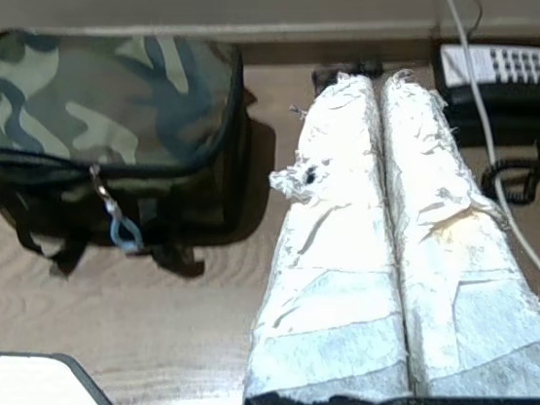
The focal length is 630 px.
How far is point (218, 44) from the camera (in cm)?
78.3
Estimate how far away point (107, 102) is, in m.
0.727
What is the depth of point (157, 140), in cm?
70.6
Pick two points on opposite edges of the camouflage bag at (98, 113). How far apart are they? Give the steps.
Actual size ≈ 26.3 cm
Endpoints: (93, 242), (102, 37)
Apparent size = sqrt((102 - 93)^2 + (242 - 37)^2) = 205 px
